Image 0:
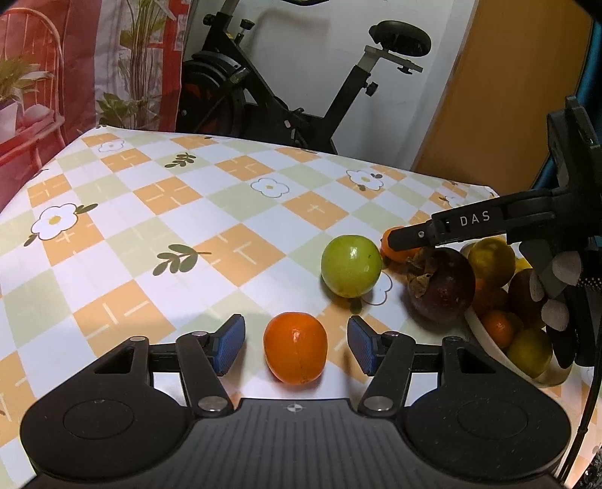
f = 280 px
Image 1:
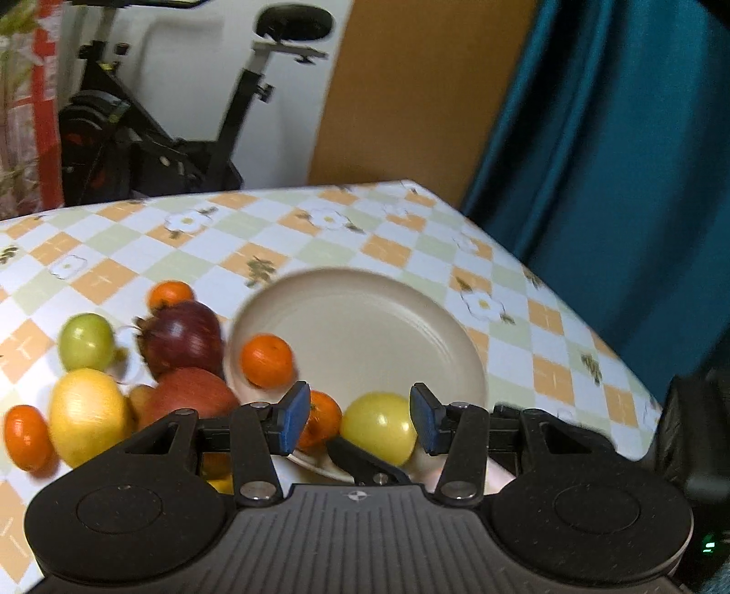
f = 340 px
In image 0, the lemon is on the right.
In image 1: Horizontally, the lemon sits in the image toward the left.
